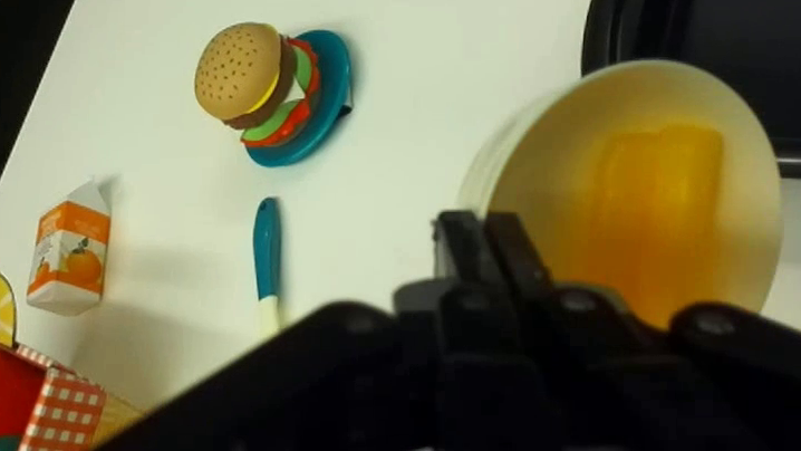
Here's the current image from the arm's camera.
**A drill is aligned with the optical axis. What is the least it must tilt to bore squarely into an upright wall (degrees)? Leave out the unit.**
47

